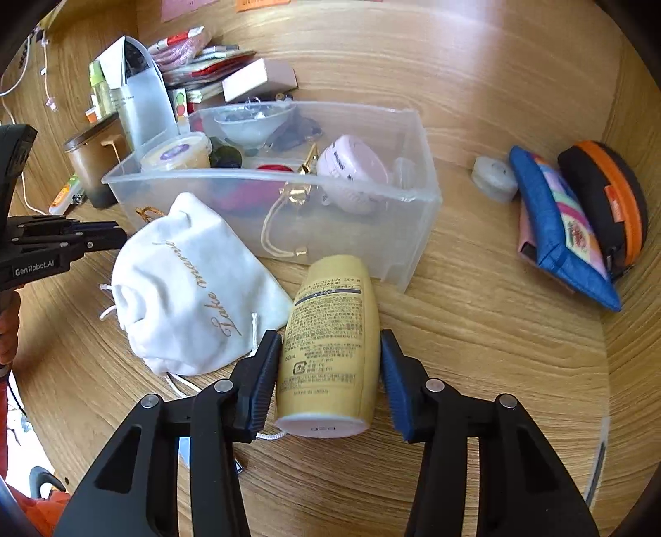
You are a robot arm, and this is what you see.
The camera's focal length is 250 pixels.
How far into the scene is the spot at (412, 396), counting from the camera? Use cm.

7.0 cm

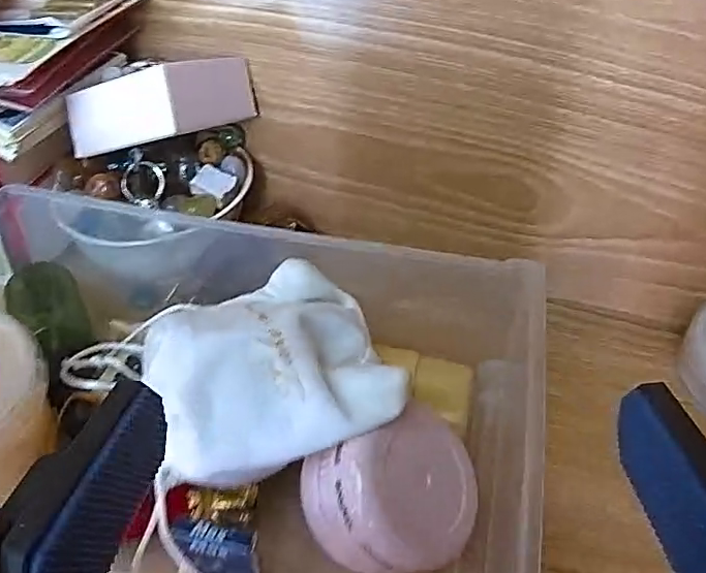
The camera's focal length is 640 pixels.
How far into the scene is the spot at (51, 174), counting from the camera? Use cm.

31.7 cm

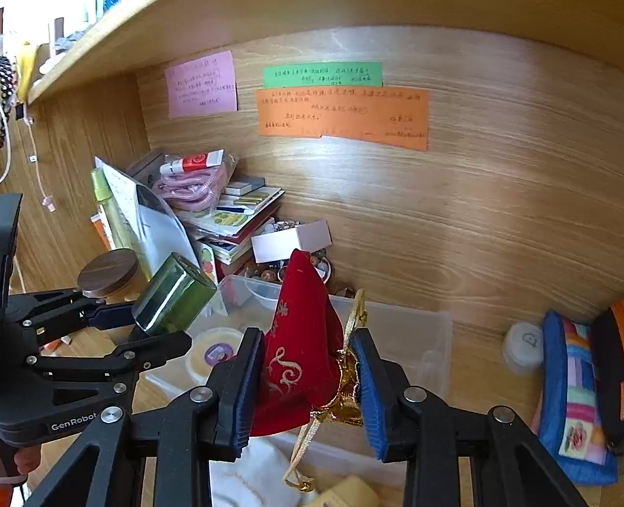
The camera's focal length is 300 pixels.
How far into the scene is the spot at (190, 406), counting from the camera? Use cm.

6.8 cm

